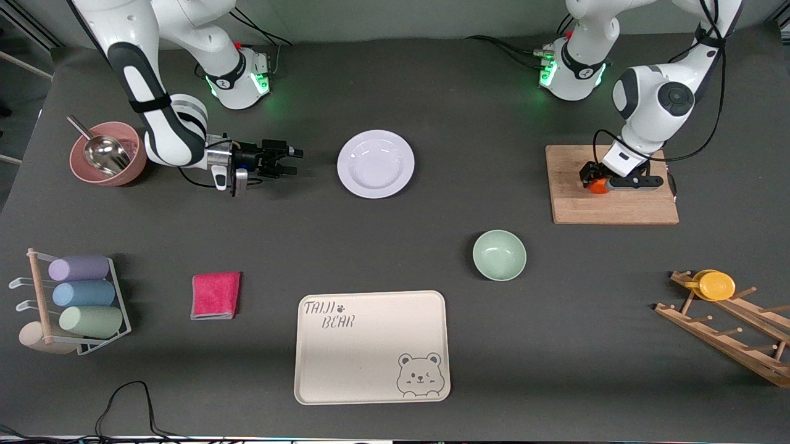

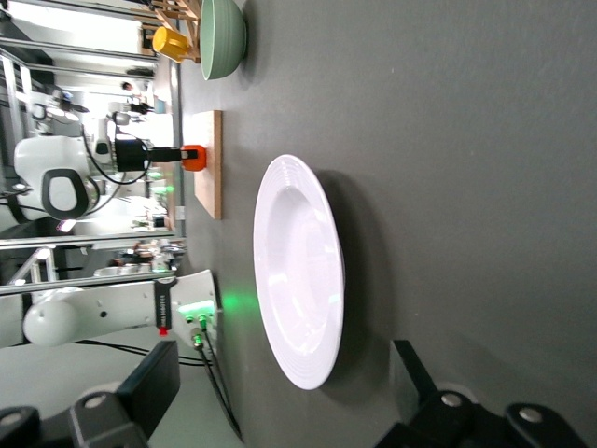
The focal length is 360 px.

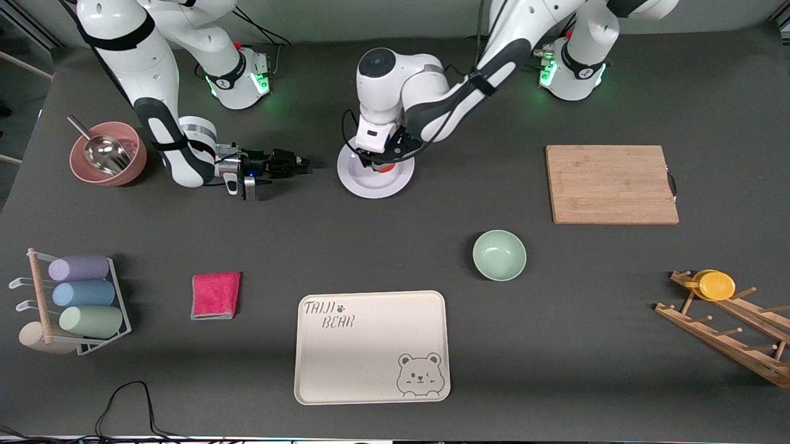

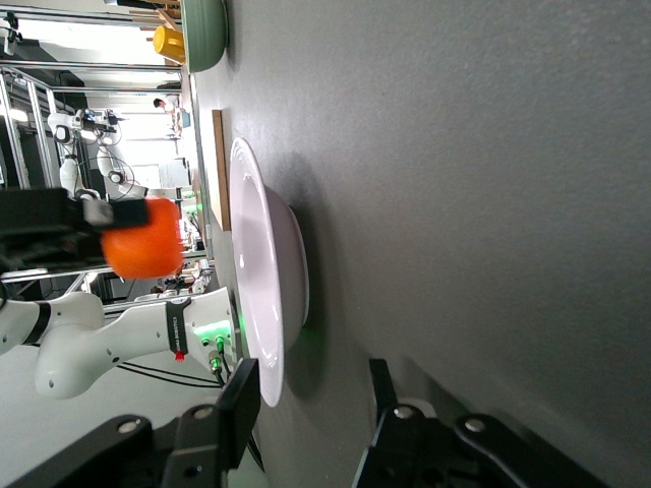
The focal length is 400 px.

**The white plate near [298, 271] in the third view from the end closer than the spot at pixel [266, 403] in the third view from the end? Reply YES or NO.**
YES

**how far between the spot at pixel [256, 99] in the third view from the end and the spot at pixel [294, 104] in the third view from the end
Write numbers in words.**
Fifteen centimetres

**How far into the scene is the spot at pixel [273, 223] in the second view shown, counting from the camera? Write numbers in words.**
Forty-one centimetres

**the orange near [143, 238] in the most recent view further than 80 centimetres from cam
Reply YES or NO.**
NO

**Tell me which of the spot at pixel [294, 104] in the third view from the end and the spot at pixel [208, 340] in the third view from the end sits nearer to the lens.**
The spot at pixel [294, 104] in the third view from the end

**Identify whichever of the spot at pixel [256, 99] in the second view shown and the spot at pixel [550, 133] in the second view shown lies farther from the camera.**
The spot at pixel [256, 99] in the second view shown

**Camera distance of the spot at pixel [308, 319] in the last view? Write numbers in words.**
Thirty centimetres

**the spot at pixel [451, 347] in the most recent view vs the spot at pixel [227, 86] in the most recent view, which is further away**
The spot at pixel [227, 86] in the most recent view

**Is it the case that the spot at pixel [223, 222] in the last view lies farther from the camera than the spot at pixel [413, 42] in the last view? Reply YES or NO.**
YES

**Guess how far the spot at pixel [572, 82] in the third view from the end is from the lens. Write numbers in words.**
Fourteen centimetres

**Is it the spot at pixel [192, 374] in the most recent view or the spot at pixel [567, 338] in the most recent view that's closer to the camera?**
The spot at pixel [567, 338] in the most recent view

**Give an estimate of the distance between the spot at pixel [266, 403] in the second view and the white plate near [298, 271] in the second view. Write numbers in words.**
Twenty-eight centimetres

